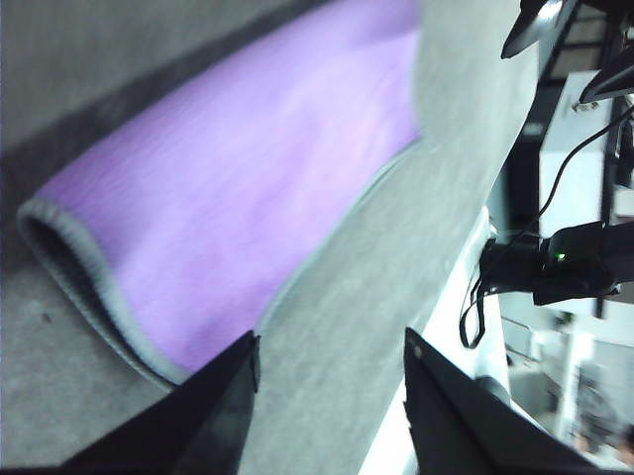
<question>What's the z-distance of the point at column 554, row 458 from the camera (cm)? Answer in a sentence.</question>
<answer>The point at column 554, row 458 sits 7.0 cm from the camera.</answer>
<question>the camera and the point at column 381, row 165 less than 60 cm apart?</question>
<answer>Yes</answer>
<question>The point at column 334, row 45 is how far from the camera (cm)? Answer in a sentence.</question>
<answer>The camera is separated from the point at column 334, row 45 by 22.4 cm.</answer>
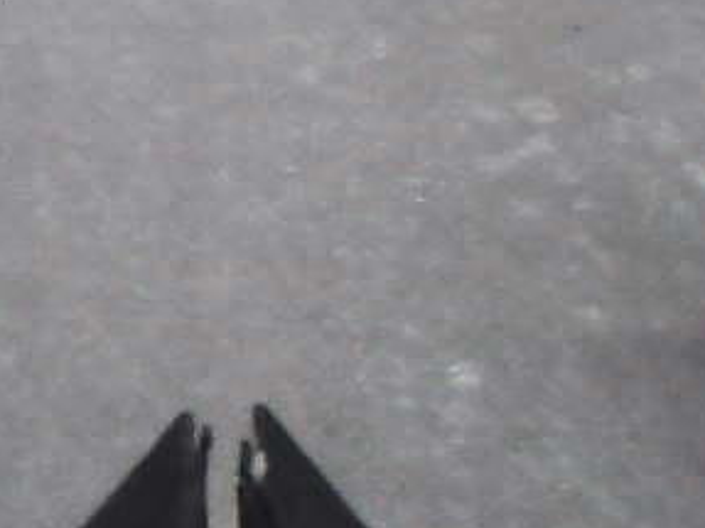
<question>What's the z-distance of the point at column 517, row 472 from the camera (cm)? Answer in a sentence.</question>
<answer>The point at column 517, row 472 sits 28.0 cm from the camera.</answer>
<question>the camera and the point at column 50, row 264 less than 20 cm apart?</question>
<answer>No</answer>
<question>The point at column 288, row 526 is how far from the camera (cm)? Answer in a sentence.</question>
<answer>The camera is separated from the point at column 288, row 526 by 10.0 cm.</answer>
